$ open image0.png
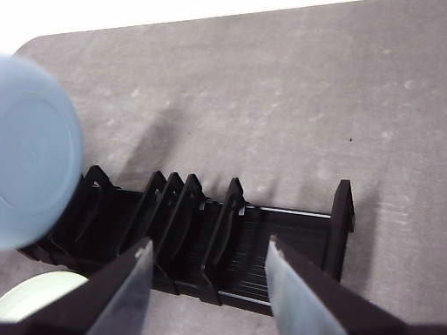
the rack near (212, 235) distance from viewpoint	36.6 cm
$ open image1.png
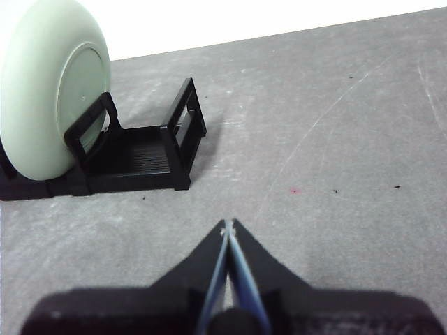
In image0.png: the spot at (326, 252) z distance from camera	32.4 cm
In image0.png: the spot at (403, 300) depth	35.7 cm
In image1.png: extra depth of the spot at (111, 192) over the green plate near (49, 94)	7.5 cm
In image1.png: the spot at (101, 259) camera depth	28.0 cm
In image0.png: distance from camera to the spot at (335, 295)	9.1 cm
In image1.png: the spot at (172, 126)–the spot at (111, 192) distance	11.5 cm
